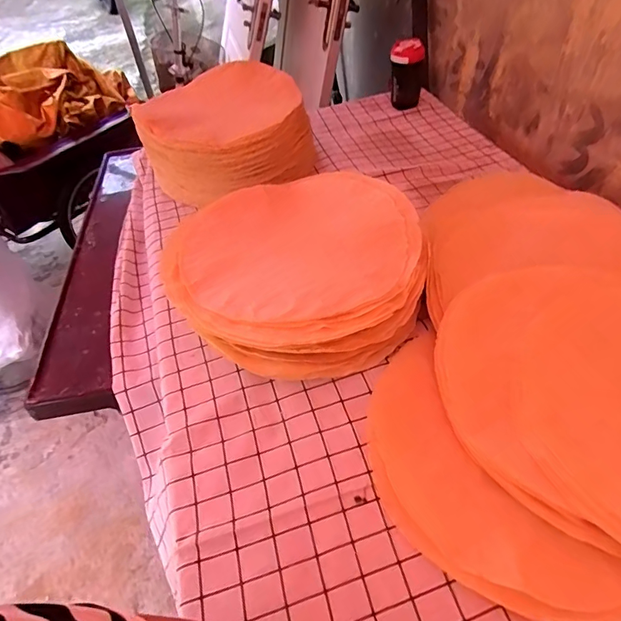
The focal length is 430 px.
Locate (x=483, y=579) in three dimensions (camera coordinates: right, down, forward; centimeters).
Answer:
(17.6, 27.4, 43.8)

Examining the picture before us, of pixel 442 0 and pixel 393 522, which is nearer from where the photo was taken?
pixel 393 522

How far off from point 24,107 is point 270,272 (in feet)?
5.265

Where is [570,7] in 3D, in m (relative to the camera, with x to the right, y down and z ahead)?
(0.517, -0.601, 0.856)

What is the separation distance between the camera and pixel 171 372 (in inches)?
25.35

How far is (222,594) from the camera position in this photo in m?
0.449

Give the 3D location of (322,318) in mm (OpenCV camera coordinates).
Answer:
(16, 10, 568)

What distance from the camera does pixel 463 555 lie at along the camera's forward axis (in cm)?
45.6

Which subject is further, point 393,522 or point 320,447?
point 320,447

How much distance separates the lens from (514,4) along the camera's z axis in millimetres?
989

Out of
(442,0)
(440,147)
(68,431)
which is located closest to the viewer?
(440,147)

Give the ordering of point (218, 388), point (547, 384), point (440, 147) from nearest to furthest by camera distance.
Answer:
point (547, 384) < point (218, 388) < point (440, 147)

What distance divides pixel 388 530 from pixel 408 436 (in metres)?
0.112

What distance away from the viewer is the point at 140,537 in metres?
1.227

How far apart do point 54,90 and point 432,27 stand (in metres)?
1.462

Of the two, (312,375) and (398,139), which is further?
(398,139)

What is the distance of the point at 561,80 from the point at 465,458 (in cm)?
86.6

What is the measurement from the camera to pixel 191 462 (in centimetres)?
54.4

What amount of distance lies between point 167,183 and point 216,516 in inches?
28.59

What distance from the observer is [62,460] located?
1383mm

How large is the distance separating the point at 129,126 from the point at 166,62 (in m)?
0.386

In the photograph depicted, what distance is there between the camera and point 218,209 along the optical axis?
755 millimetres

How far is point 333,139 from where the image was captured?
105.9cm
